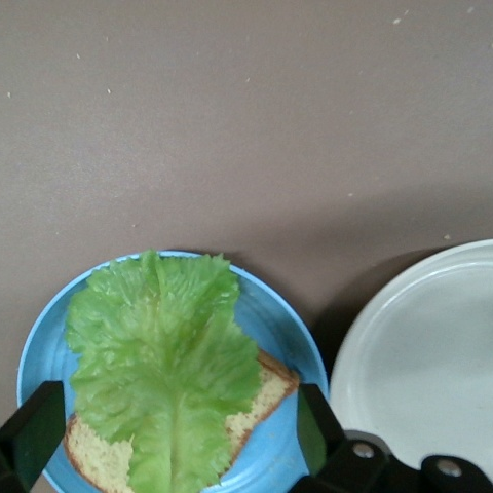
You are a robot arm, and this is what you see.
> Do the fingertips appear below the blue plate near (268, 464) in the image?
No.
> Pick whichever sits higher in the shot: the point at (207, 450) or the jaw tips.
In the shot, the jaw tips appear higher than the point at (207, 450).
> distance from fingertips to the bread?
5.6 inches from the fingertips.
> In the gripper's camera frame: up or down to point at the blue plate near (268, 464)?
Move the hand down.
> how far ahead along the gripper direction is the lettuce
It's 3.0 inches.
